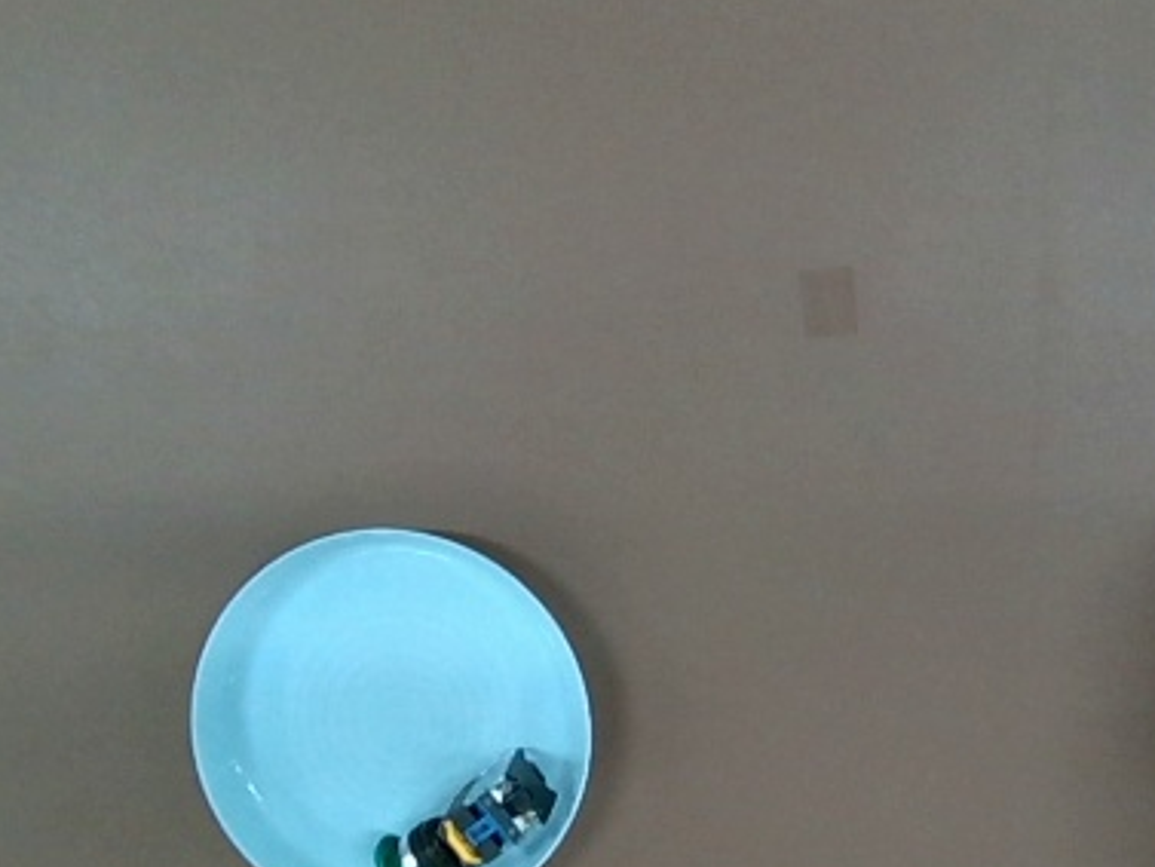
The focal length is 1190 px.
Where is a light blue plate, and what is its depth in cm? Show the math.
Position in the image: (329, 681)
Edges: (253, 866), (528, 591)
Apparent size = √((528 - 253)² + (866 - 591)²) = 389 px
Physical size ≈ 18.1 cm
Depth = focal length × physical size / apparent size = 1190 × 18.1 / 389 = 55.4 cm
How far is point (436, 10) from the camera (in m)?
0.524
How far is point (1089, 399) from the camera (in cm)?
52.4
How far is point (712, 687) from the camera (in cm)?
54.5
